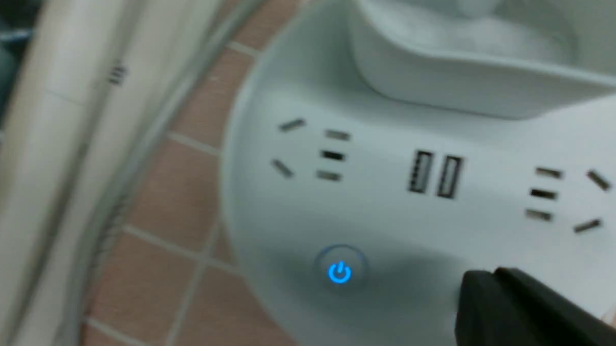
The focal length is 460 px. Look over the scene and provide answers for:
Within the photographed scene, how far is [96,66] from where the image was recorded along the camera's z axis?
157 millimetres

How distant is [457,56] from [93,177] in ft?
0.468

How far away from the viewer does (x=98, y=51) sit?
0.155 m

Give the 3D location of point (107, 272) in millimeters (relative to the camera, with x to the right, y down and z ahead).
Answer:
(-77, 38, 181)

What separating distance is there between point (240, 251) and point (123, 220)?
5.9 cm

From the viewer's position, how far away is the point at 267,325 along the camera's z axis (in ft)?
0.571

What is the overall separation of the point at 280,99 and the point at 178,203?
0.208 feet

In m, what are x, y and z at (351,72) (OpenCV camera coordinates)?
(0.013, -0.030, 0.140)

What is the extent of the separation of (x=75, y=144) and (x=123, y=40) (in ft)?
0.131

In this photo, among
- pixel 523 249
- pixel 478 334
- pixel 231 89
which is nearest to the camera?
pixel 478 334

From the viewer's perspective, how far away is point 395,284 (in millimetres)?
138

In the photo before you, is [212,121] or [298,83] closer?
[298,83]

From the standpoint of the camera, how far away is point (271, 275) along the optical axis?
0.145 m

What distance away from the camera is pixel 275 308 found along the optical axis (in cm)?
14.6

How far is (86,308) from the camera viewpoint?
0.182m

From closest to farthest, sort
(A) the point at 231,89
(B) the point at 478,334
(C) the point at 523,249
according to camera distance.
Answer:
(B) the point at 478,334 < (C) the point at 523,249 < (A) the point at 231,89

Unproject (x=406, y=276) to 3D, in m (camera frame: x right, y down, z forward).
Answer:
(0.030, 0.031, 0.138)

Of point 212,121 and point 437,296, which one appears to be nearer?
point 437,296

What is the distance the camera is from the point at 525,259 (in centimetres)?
13.4

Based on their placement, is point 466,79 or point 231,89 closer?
point 466,79

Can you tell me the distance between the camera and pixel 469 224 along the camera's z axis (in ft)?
0.445
